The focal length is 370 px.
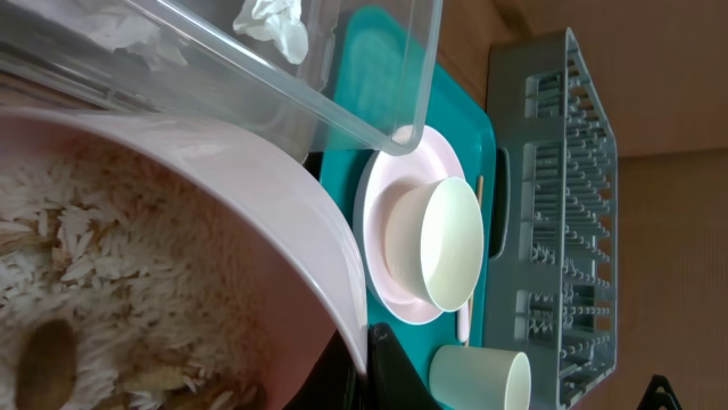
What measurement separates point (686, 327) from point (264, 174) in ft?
3.86

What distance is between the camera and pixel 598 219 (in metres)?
0.82

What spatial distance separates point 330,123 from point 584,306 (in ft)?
2.58

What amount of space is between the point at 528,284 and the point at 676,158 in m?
0.84

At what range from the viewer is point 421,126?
0.19 metres

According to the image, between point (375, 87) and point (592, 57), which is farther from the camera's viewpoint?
point (592, 57)

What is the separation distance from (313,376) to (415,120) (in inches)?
6.06

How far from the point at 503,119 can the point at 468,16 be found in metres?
0.14

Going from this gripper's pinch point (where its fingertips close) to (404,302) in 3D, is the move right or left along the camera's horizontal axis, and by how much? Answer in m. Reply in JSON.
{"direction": "right", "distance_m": 0.036}

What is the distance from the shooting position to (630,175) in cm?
102.5

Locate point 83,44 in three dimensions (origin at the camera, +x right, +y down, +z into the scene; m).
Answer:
(-0.119, -0.068, 0.155)

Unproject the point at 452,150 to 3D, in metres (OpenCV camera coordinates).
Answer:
(0.091, -0.058, 0.386)

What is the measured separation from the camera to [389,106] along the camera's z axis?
0.21 metres

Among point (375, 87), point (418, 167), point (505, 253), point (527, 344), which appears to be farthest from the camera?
point (505, 253)

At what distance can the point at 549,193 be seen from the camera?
45.5 cm

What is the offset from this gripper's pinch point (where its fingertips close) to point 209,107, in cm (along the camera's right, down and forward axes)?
(-8.5, -8.8, 10.9)

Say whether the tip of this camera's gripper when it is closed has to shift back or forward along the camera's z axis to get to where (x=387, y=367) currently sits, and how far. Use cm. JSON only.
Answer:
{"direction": "back", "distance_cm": 2.8}

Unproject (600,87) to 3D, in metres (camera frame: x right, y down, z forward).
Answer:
(0.461, -0.234, 0.720)

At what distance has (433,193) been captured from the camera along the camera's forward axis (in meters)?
0.30

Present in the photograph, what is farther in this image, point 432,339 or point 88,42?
point 432,339

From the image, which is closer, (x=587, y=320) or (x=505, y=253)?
(x=505, y=253)

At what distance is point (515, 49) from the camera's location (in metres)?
0.52

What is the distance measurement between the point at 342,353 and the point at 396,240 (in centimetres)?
24.1

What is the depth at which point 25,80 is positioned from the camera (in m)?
0.15

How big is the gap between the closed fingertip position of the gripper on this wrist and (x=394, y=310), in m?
0.22

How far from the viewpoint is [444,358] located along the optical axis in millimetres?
381

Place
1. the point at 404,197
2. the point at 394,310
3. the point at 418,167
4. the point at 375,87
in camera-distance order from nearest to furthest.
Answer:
the point at 375,87 → the point at 394,310 → the point at 404,197 → the point at 418,167
